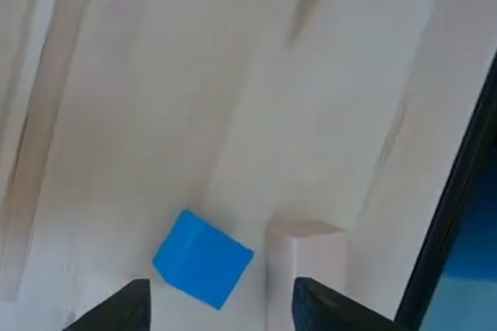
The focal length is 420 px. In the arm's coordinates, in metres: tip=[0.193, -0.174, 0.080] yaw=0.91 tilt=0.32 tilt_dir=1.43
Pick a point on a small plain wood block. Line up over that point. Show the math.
Small plain wood block: pixel (303, 255)
Going straight down, the gripper lands at: (153, 229)
Error right in the image: about 0.075 m
Error up in the image: about -0.015 m
Image right, in the arm's axes = (cos(yaw), sin(yaw)) = (cos(0.91), sin(0.91)) = (0.614, 0.790)
Image up, in the arm's axes = (-sin(yaw), cos(yaw)) = (-0.790, 0.614)
Move = error right * image right + error up * image up = 0.075 * (0.614, 0.790) + (-0.015) * (-0.790, 0.614) = (0.058, 0.050) m
New position = tip + move = (0.193, -0.174) + (0.058, 0.050) = (0.251, -0.124) m
Length of the move = sqrt(0.058^2 + 0.050^2) = 0.077 m
Lined up before moving (within 0.02 m)? 0.077 >= 0.02, so no
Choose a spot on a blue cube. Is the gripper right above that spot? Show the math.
Blue cube: pixel (203, 260)
Going straight down, the gripper lands at: (153, 229)
Error right in the image: about 0.015 m
Error up in the image: about -0.008 m
Image right, in the arm's axes = (cos(yaw), sin(yaw)) = (cos(0.91), sin(0.91)) = (0.614, 0.790)
Image up, in the arm's axes = (-sin(yaw), cos(yaw)) = (-0.790, 0.614)
Move = error right * image right + error up * image up = 0.015 * (0.614, 0.790) + (-0.008) * (-0.790, 0.614) = (0.016, 0.007) m
New position = tip + move = (0.193, -0.174) + (0.016, 0.007) = (0.209, -0.167) m
Length of the move = sqrt(0.016^2 + 0.007^2) = 0.017 m
Lined up (within 0.02 m)? 0.017 < 0.02, so yes
